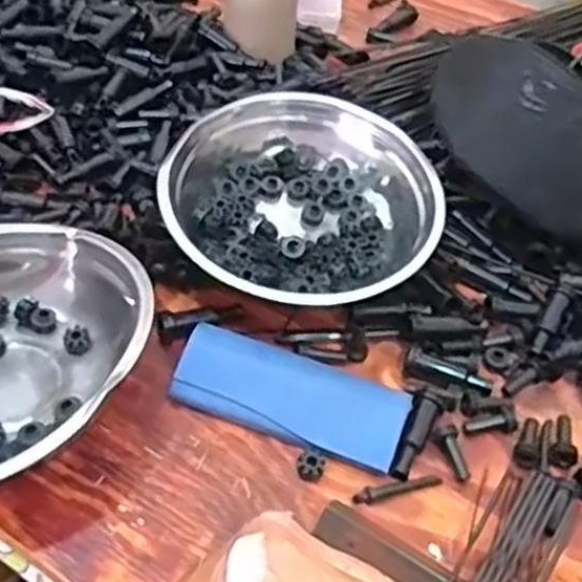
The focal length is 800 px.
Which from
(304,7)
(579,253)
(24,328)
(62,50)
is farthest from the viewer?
(304,7)

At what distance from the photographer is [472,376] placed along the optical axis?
0.615 m

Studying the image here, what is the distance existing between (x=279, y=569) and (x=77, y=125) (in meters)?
0.576

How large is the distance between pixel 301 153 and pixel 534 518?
0.363 metres

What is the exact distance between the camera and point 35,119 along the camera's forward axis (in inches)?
28.54

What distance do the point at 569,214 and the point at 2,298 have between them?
1.506ft

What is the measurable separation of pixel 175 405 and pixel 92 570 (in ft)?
0.408

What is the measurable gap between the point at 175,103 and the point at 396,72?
0.823ft

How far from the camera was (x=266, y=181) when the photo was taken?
27.62 inches

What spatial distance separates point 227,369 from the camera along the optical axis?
590mm

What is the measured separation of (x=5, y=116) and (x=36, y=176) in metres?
0.072

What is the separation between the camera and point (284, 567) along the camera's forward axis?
0.920 ft

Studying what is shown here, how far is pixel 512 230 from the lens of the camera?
73.3cm

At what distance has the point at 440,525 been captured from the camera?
541 mm

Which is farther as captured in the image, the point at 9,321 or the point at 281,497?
the point at 9,321

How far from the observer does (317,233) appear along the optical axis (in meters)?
0.678

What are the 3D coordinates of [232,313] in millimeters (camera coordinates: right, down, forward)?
(-46, 16, 634)

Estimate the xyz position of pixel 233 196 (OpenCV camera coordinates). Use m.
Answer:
(-0.049, -0.082, 0.686)

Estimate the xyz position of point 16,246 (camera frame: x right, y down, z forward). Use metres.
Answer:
(-0.201, -0.033, 0.593)

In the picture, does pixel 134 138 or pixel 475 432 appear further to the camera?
pixel 134 138

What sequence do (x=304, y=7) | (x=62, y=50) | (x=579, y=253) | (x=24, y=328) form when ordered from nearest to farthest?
(x=24, y=328), (x=579, y=253), (x=62, y=50), (x=304, y=7)

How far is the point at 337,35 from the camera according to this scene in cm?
95.0

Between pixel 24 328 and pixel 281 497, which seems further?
pixel 24 328
